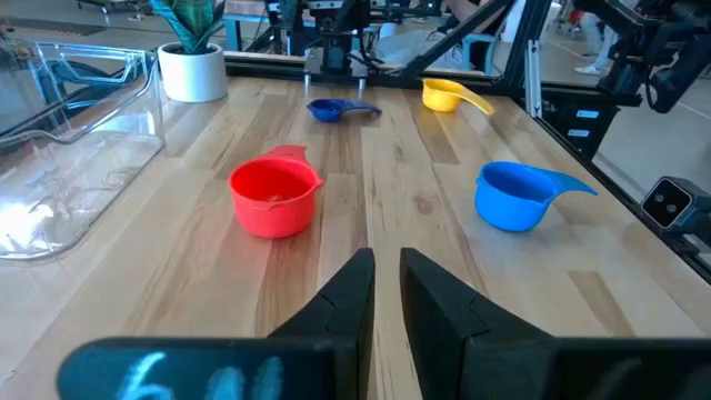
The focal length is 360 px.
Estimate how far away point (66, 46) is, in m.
0.41
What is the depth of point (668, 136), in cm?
306.3
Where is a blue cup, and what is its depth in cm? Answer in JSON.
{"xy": [534, 187], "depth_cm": 38.2}
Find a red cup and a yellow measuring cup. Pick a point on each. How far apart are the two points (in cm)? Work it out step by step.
Red cup: pixel (274, 182), depth ≈ 36.4 cm
Yellow measuring cup: pixel (442, 92), depth ≈ 61.8 cm
Gap in the image plane ≈ 28.5 cm
Depth gap = 61.8 - 36.4 = 25.4 cm
Total distance = √(gap in the image plane² + depth gap²) = √(28.5² + 25.4²) = 38.2 cm
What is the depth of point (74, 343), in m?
0.23
